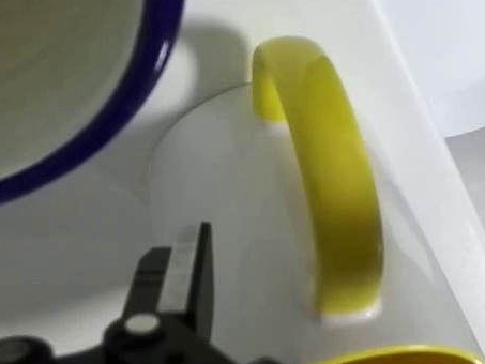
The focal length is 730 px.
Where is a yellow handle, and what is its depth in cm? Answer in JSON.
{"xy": [298, 88], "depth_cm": 16.9}
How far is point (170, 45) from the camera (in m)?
0.112
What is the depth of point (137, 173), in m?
0.245
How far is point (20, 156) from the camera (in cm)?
12.5
